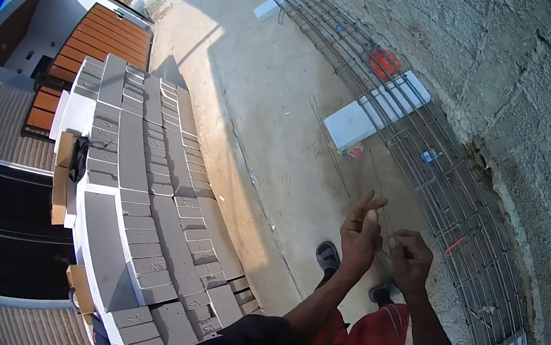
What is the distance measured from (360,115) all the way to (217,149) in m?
1.112

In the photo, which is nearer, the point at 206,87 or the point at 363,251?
the point at 363,251

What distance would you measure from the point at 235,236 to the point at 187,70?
1941 millimetres

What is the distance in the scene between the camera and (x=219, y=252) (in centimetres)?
138.9

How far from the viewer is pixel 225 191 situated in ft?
5.409

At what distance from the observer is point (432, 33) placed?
60.9 cm

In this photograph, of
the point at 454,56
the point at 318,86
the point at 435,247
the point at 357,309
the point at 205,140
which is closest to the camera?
the point at 454,56

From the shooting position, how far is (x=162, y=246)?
1.068 meters

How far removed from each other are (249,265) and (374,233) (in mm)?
1310

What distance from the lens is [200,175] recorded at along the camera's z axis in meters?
1.704

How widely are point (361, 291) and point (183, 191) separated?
1265mm

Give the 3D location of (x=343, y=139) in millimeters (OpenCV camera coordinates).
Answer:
(380, -188, 1226)

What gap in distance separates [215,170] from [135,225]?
83.6cm

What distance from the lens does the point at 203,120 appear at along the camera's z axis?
193.7cm

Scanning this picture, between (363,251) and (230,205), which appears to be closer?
(363,251)

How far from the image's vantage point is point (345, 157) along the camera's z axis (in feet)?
4.032

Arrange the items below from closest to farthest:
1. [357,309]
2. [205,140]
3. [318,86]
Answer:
[357,309]
[318,86]
[205,140]

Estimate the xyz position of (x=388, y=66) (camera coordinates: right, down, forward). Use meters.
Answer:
(0.643, -0.636, 1.116)

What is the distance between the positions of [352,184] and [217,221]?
962 millimetres

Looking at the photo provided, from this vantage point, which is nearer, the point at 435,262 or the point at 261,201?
the point at 435,262

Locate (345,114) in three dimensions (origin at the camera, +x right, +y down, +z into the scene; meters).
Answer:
(0.390, -0.333, 1.224)

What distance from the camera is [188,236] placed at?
1.280 meters

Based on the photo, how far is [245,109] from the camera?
170.5cm
